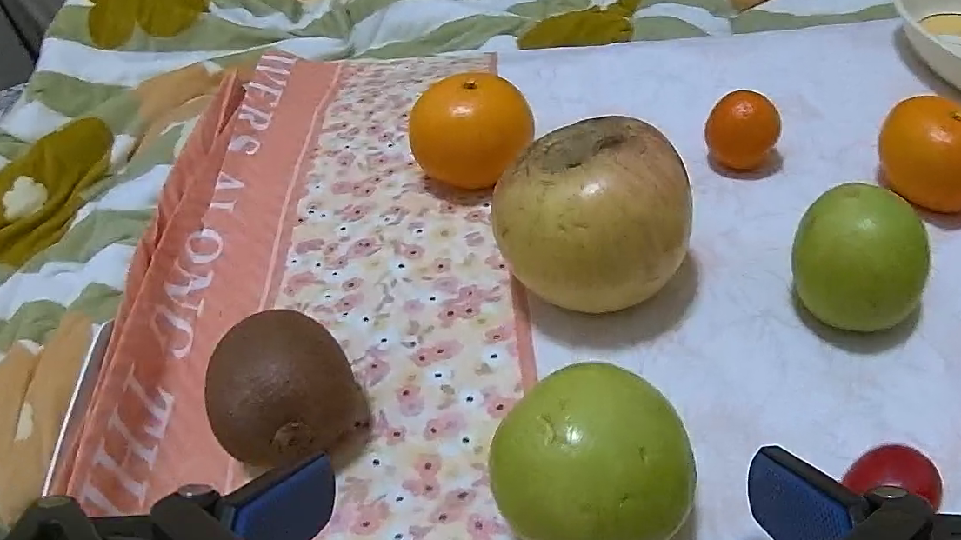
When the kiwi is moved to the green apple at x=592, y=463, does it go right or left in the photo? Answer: right
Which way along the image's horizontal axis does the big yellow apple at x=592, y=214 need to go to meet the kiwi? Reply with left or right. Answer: left
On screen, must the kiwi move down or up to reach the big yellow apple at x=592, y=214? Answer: up
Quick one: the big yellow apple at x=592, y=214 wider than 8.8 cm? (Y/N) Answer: N
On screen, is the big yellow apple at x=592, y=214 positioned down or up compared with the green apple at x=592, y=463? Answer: up
